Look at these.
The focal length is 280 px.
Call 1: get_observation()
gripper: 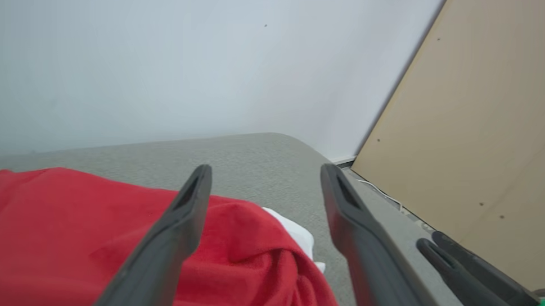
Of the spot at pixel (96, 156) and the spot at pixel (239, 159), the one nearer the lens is the spot at pixel (96, 156).
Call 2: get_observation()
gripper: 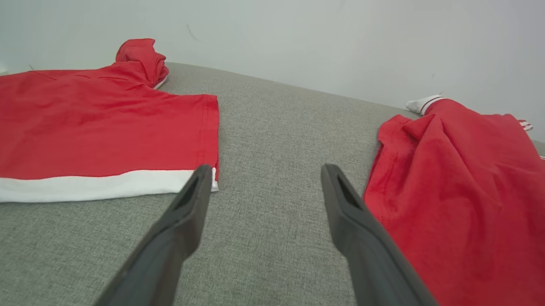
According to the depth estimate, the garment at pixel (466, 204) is 21.5 cm from the camera.
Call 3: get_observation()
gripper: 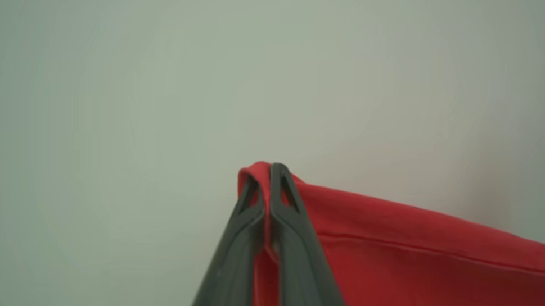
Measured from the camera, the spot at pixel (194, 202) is 22.4 cm away.
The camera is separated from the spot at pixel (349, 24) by 38.0 cm.
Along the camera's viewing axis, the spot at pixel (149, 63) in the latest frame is 31.0 cm out.
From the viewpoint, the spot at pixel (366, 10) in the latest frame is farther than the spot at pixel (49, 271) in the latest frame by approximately 19.6 cm.
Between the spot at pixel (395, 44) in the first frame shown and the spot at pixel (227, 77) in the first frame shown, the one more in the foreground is the spot at pixel (227, 77) in the first frame shown.
